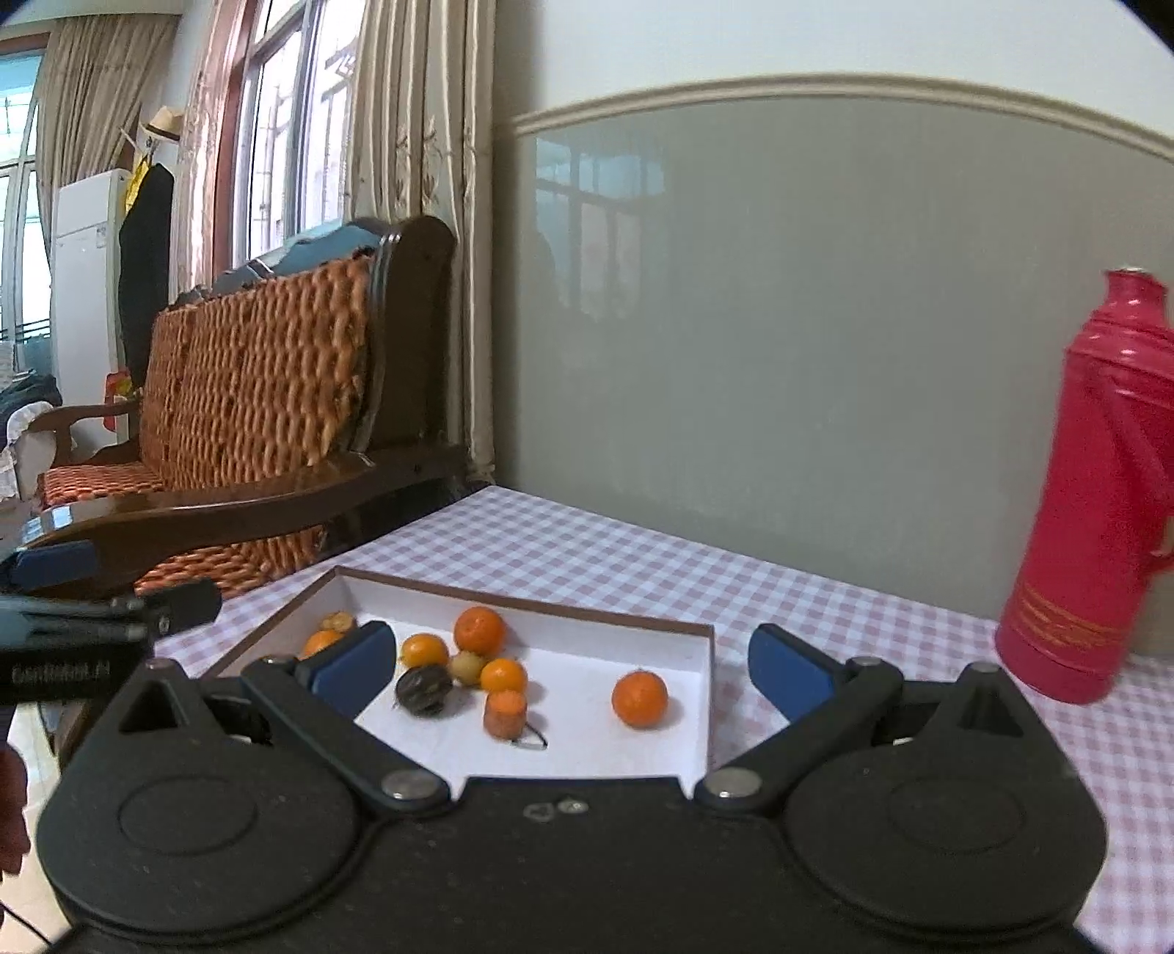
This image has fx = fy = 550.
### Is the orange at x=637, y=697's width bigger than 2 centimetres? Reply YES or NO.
YES.

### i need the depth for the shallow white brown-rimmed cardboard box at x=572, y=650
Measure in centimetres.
41.7 centimetres from the camera.

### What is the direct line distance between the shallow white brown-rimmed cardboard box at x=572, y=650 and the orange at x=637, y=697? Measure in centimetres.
Looks like 9.1 centimetres.

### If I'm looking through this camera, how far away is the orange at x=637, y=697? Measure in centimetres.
Close to 33.7 centimetres.

